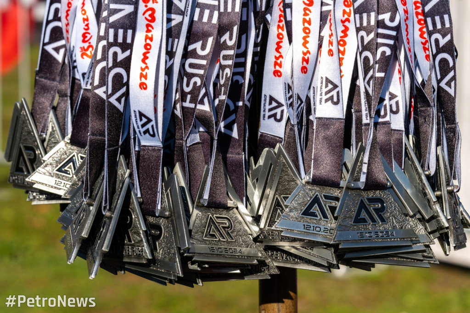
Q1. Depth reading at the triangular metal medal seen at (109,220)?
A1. 55.3 cm.

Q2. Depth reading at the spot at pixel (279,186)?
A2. 59.1 cm.

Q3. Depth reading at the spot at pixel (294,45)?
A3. 59.3 cm.

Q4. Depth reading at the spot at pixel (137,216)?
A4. 55.5 cm.

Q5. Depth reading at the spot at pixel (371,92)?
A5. 59.4 cm.

